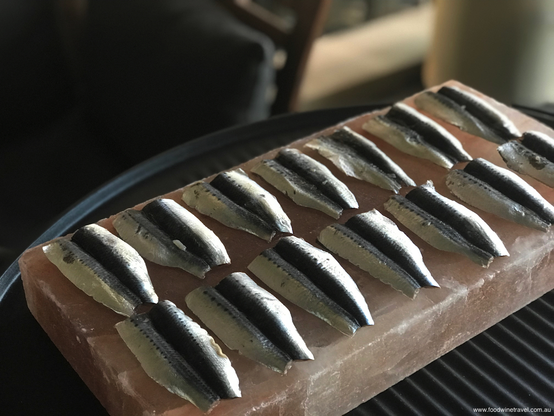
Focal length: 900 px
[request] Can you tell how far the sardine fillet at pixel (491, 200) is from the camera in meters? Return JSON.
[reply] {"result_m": 0.63}
